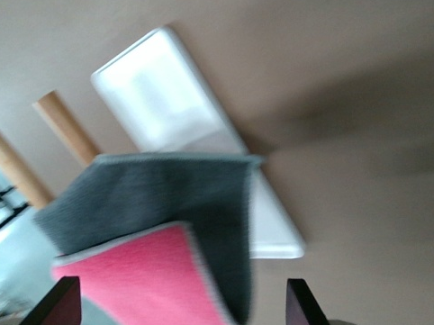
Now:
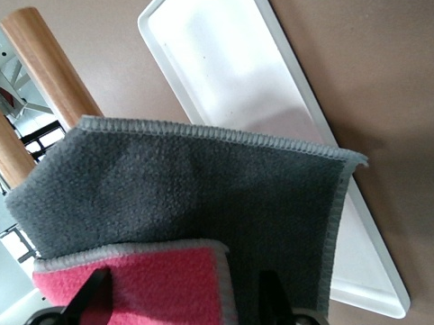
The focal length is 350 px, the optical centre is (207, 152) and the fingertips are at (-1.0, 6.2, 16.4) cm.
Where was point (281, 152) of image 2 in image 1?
[215, 160]
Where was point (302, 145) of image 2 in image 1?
[227, 154]
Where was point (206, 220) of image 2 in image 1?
[176, 209]
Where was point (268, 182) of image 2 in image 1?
[208, 181]
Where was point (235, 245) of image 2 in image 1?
[196, 219]
